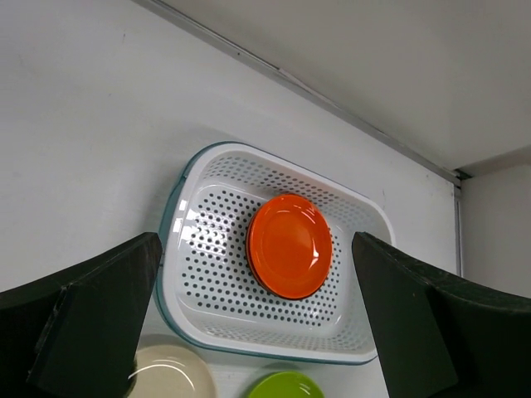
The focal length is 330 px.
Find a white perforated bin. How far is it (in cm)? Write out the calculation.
Position in the image: (212, 302)
Edge pixels: (258, 355), (289, 162)
Size in pixels = √((289 − 258)² + (355 − 162)²) = 195 px
True size ≈ 24.5 cm
Distance = focal length × true size / size in pixels = 330 × 24.5 / 195 = 41.5 cm
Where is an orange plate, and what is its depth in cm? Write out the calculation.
Position in the image: (288, 240)
Edge pixels: (289, 195), (289, 298)
Size in pixels = 298 − 195 = 103 px
True size ≈ 14.9 cm
Distance = focal length × true size / size in pixels = 330 × 14.9 / 103 = 47.7 cm
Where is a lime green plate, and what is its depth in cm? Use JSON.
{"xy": [286, 385], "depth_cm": 46.3}
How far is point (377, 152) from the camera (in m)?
0.696
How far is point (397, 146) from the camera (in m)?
0.738
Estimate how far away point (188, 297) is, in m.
0.420
